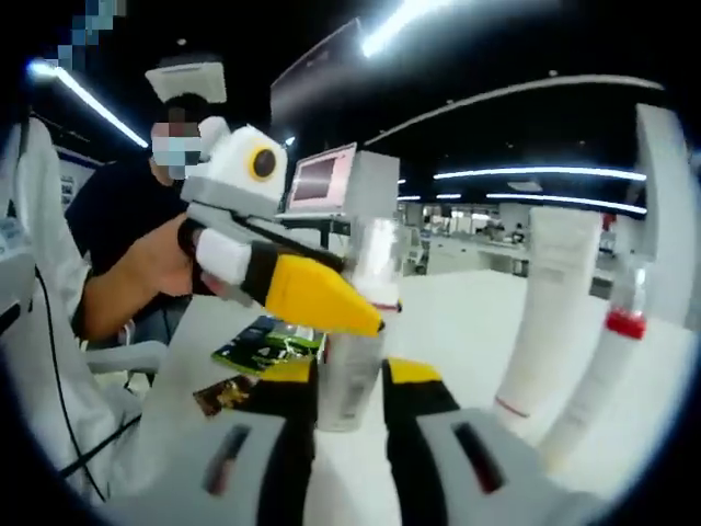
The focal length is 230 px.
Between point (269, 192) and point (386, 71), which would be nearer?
point (269, 192)

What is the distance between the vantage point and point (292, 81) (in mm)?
733

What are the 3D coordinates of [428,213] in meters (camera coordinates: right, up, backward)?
(1.869, 1.143, -5.154)

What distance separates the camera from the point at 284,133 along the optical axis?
0.893m

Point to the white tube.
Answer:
(548, 318)

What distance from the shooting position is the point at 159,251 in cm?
13.4

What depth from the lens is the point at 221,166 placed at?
0.420ft

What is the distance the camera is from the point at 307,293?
9.0cm

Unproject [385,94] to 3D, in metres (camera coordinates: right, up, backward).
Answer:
(0.490, 2.321, -2.574)

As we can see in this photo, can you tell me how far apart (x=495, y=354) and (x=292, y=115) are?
3.370 ft

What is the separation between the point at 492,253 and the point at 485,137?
220.0 centimetres

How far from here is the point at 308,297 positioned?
90mm

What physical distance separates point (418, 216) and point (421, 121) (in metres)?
2.454

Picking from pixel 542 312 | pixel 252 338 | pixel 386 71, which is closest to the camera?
pixel 542 312

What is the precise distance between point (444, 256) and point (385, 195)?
2.537 metres

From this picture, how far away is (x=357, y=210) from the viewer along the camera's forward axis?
490.9 cm

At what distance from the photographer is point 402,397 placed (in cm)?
7.7

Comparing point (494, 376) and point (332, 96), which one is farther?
point (332, 96)
